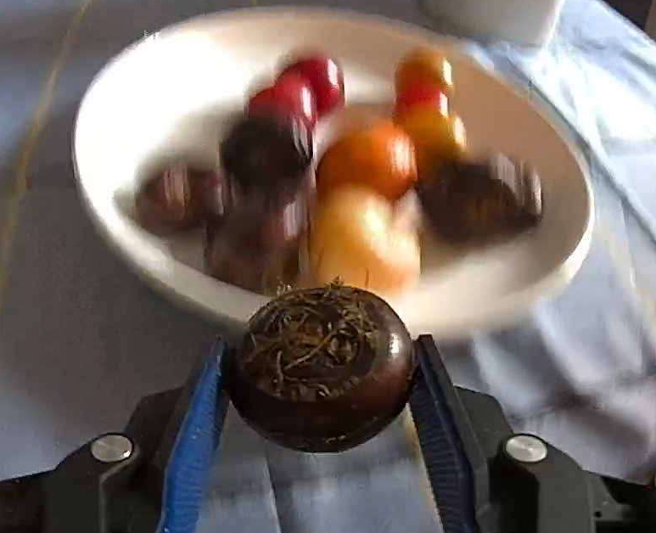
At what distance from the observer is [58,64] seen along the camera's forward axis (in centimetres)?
31.7

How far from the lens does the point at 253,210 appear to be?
18.3cm

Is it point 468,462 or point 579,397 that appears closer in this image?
point 468,462

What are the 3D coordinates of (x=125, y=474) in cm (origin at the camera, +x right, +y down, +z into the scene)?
(-3.2, 3.4, 7.5)

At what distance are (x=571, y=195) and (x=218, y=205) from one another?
170 mm

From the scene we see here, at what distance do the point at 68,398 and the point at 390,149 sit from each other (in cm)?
16.4

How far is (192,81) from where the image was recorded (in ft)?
0.936

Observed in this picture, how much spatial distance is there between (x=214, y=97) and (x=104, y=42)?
0.134 metres

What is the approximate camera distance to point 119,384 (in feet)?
0.585

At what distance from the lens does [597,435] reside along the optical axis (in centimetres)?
18.7

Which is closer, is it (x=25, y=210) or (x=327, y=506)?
(x=327, y=506)

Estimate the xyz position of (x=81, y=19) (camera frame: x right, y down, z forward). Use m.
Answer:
(-0.208, -0.203, 0.367)

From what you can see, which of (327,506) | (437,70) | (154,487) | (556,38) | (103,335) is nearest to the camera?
(154,487)

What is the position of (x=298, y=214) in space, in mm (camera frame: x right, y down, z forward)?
(-11, -19, 187)

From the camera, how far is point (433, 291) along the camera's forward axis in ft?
0.705

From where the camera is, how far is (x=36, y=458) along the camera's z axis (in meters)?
0.153

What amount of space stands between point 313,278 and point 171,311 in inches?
2.42

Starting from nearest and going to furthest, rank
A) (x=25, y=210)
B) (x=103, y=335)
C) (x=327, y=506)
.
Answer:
(x=327, y=506), (x=103, y=335), (x=25, y=210)

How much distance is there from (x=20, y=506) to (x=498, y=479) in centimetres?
7.8

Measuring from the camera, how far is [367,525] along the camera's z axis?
15.8 cm

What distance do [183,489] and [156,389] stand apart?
4.27 inches

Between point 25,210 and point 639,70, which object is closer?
point 25,210

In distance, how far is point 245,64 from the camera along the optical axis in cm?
30.8
